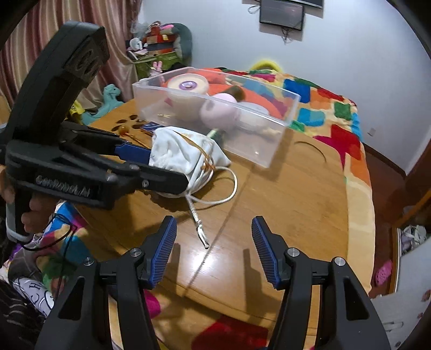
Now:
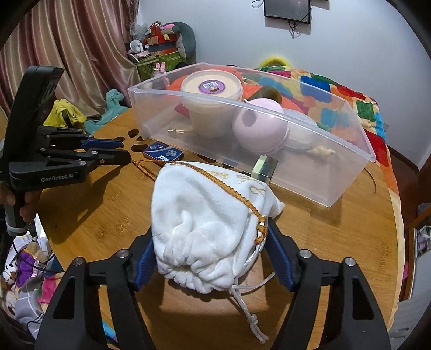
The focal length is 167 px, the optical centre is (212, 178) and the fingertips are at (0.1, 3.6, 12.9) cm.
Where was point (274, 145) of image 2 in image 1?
[227, 124]
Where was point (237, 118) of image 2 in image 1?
[202, 105]
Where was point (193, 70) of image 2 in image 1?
[181, 73]
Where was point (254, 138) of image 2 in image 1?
[211, 118]
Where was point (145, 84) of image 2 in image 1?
[144, 81]
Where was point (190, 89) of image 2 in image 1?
[173, 86]
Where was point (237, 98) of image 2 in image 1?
[203, 93]
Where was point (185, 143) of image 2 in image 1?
[170, 124]
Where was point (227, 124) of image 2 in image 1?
[197, 110]
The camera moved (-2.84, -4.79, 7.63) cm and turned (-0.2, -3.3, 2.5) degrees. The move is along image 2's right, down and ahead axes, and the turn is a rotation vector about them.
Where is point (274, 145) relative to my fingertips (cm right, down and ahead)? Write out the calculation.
In image 1: (227, 124)
Lens distortion: too large to triangulate
Depth ≈ 12.3 cm
Right of the camera ≈ 4.9 cm
Down from the camera ≈ -2.6 cm
From the fingertips = (right, down, depth) − fingertips = (4.9, -2.6, 12.3) − (0.1, 3.6, 12.9) = (4.8, -6.2, -0.6) cm
Is that point where the fingertips would close? no
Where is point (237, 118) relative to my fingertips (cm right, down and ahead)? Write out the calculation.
In image 1: (202, 105)
Lens distortion: too large to triangulate
Depth ≈ 12.0 cm
Right of the camera ≈ 1.9 cm
Down from the camera ≈ -4.6 cm
From the fingertips = (right, down, depth) − fingertips = (1.9, -4.6, 12.0) − (0.1, 3.6, 12.9) = (1.8, -8.2, -0.9) cm
Is that point where the fingertips would close? no
